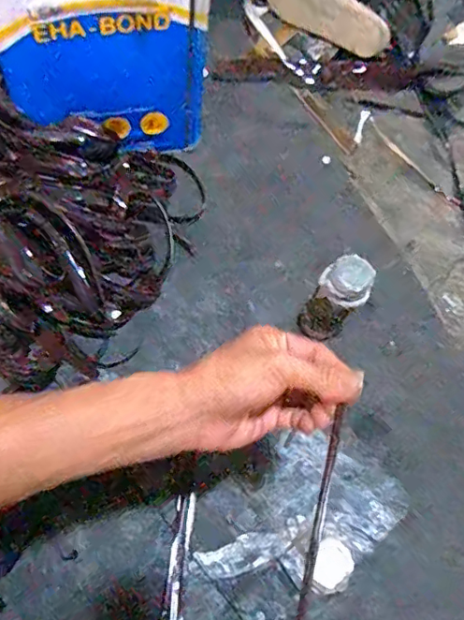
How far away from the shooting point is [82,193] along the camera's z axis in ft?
2.122

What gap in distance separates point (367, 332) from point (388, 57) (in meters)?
0.457

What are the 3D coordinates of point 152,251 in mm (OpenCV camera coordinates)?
(-101, -72, 681)

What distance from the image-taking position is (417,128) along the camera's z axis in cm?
83.1

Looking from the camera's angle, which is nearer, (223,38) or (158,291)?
(158,291)

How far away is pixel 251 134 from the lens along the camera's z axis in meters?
0.767

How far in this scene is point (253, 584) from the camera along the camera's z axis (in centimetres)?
56.0

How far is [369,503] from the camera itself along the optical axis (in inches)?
23.64

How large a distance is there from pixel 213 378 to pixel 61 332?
360mm

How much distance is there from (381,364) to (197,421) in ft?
1.295

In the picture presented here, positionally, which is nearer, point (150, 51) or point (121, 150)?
point (150, 51)

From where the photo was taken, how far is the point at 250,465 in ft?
2.000

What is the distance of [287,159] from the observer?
30.35 inches

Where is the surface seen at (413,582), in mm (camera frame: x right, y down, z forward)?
(205, 305, 562)

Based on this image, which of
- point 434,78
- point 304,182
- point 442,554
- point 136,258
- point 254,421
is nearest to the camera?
point 254,421

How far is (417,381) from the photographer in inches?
26.49

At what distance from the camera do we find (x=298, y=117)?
2.644ft

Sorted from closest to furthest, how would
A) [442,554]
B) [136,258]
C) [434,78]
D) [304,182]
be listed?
[442,554]
[136,258]
[304,182]
[434,78]

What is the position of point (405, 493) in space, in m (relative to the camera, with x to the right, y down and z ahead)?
(0.205, 0.216, 0.604)

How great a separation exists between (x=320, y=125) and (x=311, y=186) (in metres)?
0.110

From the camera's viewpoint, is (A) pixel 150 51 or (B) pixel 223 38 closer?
(A) pixel 150 51

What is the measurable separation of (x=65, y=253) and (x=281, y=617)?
48.5 centimetres

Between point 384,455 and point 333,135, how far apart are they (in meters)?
0.466
